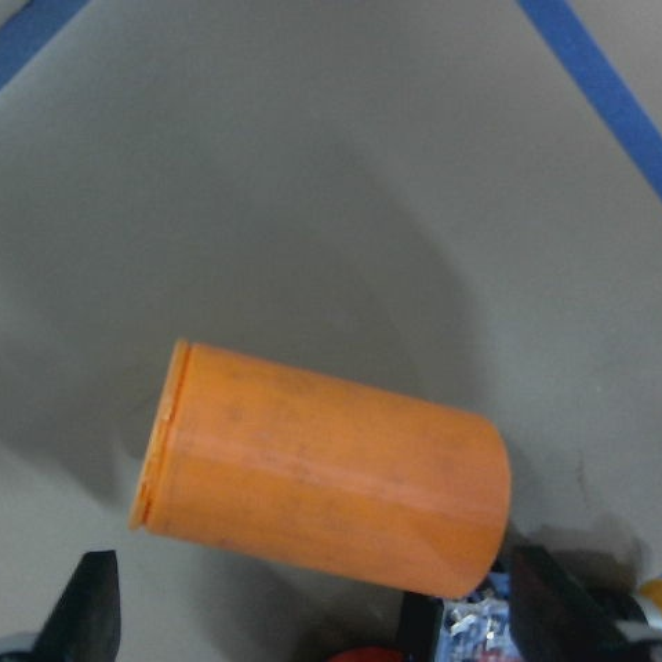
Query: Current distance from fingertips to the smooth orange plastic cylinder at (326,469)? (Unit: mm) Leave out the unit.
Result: 36
